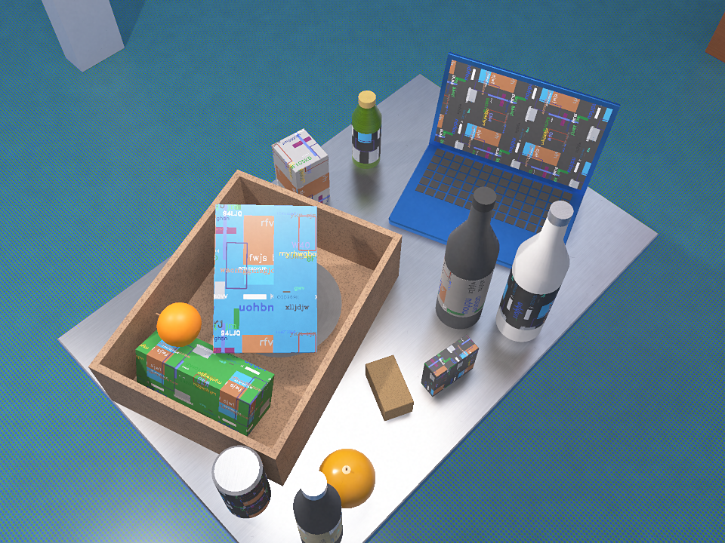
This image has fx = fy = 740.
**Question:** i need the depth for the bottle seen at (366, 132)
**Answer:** 130.7 cm.

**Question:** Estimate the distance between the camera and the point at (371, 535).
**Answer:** 104.2 cm.

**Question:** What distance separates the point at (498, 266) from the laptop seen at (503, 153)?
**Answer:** 22.5 cm.

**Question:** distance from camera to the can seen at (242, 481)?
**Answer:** 95.0 cm.

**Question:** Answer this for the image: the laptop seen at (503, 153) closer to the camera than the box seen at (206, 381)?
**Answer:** No.

